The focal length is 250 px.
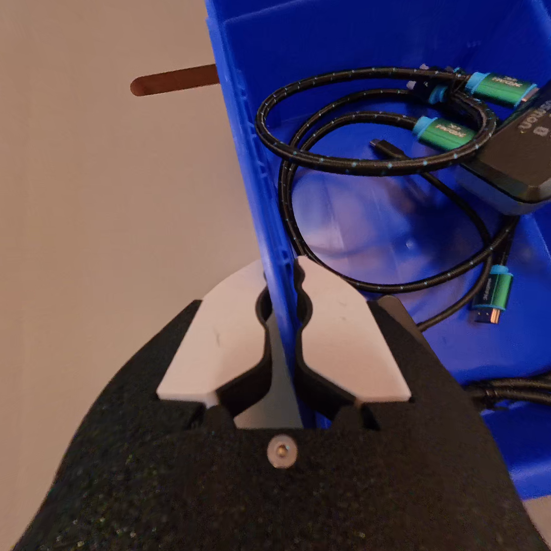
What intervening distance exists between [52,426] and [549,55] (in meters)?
0.432

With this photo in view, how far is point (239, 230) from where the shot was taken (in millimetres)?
208

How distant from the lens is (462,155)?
0.118 m

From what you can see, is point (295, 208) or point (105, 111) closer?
point (295, 208)

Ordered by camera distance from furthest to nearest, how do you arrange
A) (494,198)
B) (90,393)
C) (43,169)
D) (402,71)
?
1. (43,169)
2. (90,393)
3. (402,71)
4. (494,198)

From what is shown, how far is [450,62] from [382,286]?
188 millimetres

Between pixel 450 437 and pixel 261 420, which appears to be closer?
pixel 450 437

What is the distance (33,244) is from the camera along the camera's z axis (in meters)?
0.224

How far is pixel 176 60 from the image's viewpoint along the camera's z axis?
0.783 ft

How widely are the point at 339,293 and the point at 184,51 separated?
27.9 cm

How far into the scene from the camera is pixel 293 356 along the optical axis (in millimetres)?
100

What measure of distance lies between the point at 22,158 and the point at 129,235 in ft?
0.425

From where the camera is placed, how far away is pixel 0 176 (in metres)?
0.238

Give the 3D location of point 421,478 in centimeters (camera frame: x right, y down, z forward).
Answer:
(2.7, 3.7, 4.4)

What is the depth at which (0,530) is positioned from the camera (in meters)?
0.192

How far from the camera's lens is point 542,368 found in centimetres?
16.6

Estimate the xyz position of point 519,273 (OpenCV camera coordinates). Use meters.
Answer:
(0.181, -0.001, 0.178)

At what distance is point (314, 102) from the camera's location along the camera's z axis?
8.02 inches

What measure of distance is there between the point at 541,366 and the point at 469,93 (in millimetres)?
189

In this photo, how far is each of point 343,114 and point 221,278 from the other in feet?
0.506

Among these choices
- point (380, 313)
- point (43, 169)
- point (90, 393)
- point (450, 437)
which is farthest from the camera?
point (43, 169)

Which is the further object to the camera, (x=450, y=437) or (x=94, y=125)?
(x=94, y=125)

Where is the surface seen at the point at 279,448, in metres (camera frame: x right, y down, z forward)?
(0.001, 0.036, 0.051)
